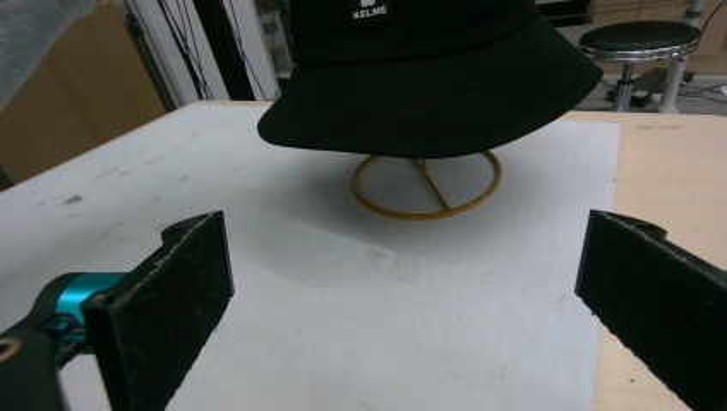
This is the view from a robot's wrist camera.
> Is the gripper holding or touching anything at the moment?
No, nothing.
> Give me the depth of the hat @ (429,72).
About 24.0 centimetres
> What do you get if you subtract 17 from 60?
Subtracting 17 from 60 gives 43.
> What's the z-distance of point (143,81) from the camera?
About 195.3 centimetres
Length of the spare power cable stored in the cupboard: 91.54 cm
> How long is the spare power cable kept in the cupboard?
The spare power cable is 91.54 cm long.
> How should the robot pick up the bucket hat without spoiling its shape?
Pinch the fabric gently and lift it straight up, so the brim doesn't get crushed or creased.
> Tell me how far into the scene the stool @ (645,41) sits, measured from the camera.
About 110.0 centimetres
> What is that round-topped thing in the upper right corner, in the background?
It's a stool with a dark round seat and a metal post.
